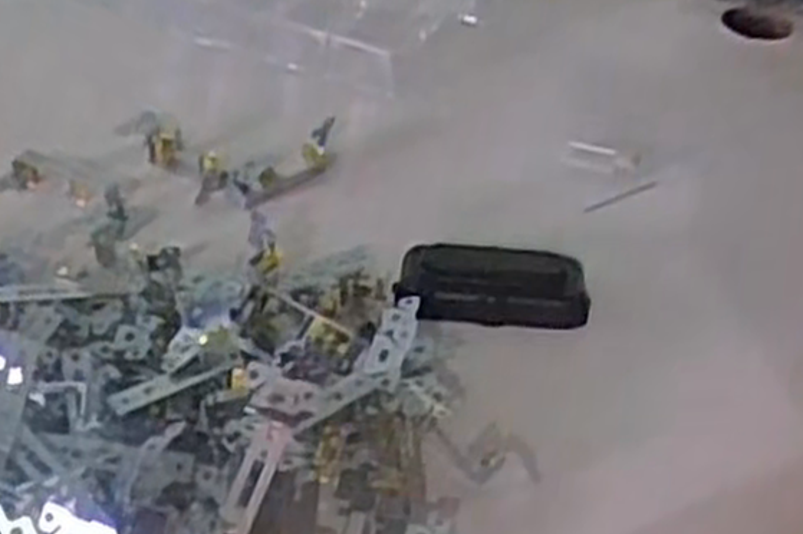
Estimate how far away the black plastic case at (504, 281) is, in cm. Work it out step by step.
Edge pixels: (394, 286), (589, 298)
True size: about 11.3 cm
Size in pixels = sqrt((589 - 394)^2 + (298 - 286)^2) = 195 px
Focal length: about 1140 px
Distance from the camera = focal length * true size / size in pixels = 1140 * 11.3 / 195 = 66.1 cm
